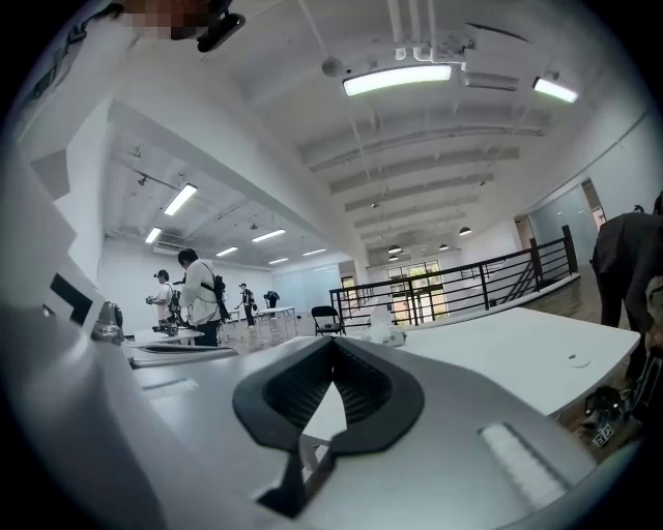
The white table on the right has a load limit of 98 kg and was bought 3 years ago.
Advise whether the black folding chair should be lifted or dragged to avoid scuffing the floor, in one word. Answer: Lifted
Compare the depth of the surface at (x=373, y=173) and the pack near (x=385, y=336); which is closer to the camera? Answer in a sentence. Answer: The pack near (x=385, y=336) is closest.
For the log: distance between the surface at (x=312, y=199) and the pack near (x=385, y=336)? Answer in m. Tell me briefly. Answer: Straight line: 2.69 metres.
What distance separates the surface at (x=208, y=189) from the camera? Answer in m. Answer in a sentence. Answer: It's roughly 2.69 metres from the lens.
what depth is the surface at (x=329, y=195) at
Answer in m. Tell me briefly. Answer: Looks like 3.77 metres.
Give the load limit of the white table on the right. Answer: 98 kg
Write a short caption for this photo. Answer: People working in a bright white room
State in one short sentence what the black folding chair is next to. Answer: The black folding chair is next to the black railing.
